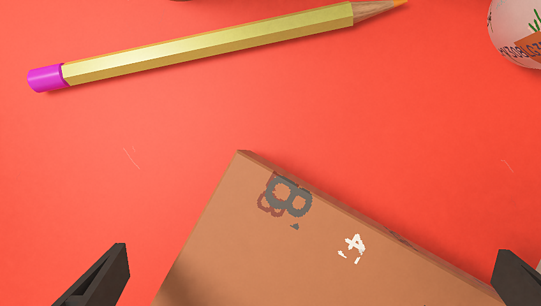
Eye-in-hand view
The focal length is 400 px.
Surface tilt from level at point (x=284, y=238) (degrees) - 0°
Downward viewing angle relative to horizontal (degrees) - 85°
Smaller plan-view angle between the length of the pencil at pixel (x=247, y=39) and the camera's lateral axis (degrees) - 11°
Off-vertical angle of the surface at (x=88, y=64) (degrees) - 90°
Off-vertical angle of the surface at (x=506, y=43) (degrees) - 12°
